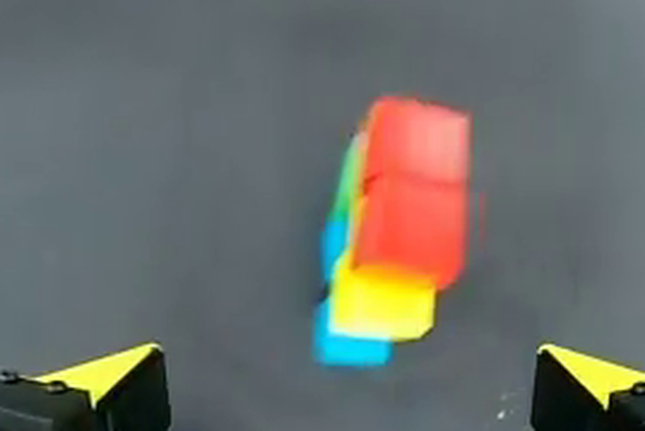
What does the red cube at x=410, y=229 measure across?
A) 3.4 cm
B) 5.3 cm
A) 3.4 cm

